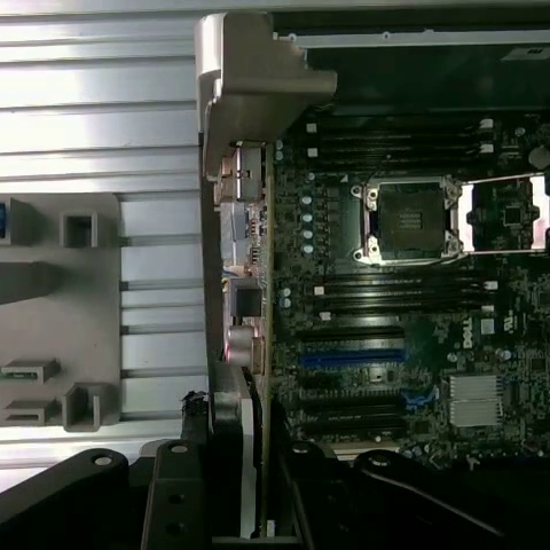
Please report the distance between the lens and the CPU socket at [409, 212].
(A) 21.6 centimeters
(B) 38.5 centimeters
(B) 38.5 centimeters
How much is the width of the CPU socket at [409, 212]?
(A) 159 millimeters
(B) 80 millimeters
(B) 80 millimeters
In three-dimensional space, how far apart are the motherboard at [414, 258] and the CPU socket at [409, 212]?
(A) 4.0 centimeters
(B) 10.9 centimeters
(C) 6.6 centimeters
(A) 4.0 centimeters
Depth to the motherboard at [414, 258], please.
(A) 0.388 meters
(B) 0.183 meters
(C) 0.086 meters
(A) 0.388 meters
